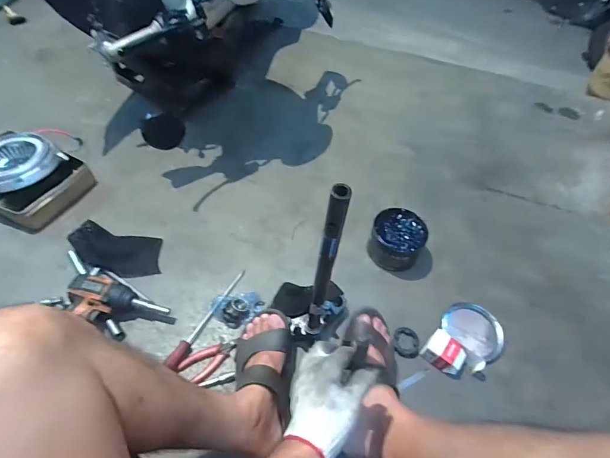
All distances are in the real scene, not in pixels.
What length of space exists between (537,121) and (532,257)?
2.187ft

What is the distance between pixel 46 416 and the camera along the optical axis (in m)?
0.272

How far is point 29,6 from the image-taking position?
1667mm

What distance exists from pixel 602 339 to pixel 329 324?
604 millimetres

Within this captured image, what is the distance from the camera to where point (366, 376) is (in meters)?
0.432

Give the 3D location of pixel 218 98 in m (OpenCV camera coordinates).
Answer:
(-0.320, -0.480, 1.314)

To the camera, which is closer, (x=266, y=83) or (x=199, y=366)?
(x=199, y=366)

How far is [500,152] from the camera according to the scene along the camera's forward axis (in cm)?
119.9

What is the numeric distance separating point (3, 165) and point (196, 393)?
0.889m

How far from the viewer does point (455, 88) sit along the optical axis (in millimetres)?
1373

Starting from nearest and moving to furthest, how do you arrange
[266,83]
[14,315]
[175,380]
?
1. [14,315]
2. [175,380]
3. [266,83]

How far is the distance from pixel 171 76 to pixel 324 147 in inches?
25.37

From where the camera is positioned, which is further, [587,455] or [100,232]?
[100,232]

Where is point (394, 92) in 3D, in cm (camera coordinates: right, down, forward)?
(35.1, -53.8, 140.1)

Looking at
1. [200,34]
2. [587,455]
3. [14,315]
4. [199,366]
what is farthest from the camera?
[200,34]

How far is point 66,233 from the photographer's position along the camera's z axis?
0.881 m

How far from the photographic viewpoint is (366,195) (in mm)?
1009

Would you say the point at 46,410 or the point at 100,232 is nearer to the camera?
the point at 46,410

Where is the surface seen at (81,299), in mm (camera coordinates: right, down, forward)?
(-456, 145, 727)

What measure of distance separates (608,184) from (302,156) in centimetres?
94.3

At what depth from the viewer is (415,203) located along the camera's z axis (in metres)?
1.092

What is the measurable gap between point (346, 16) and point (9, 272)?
2215 millimetres

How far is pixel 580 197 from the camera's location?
1.042 m
